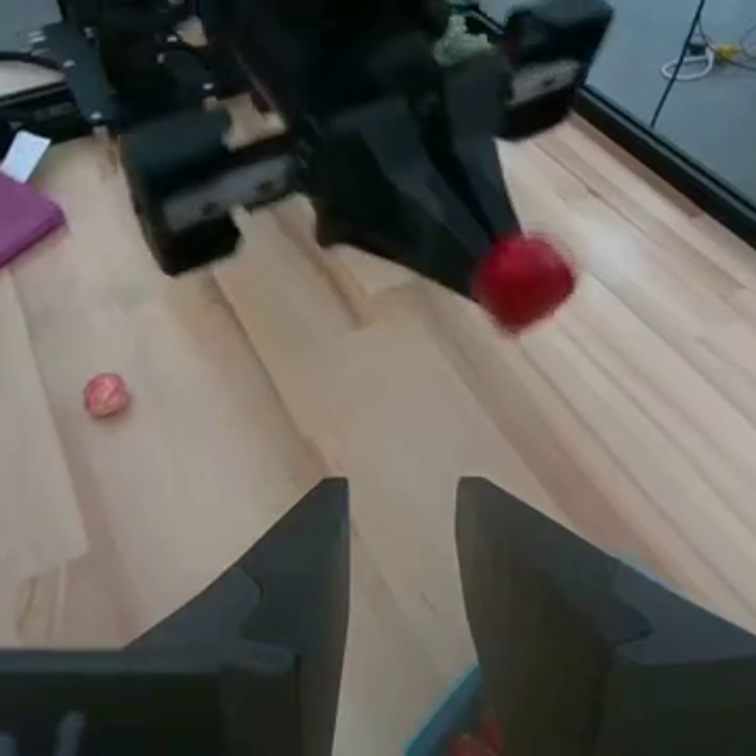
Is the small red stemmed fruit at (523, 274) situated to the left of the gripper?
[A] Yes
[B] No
[B] No
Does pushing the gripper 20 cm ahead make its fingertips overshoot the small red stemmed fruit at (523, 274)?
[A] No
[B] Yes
[B] Yes
